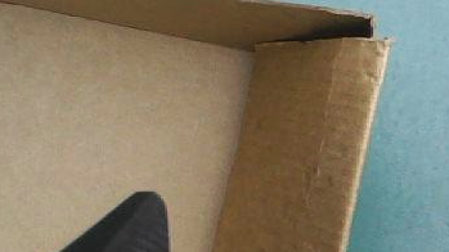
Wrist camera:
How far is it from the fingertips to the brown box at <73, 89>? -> 8.1 in, roughly.
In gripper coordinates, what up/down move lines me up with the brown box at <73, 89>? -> You'd move 1.5 in down.
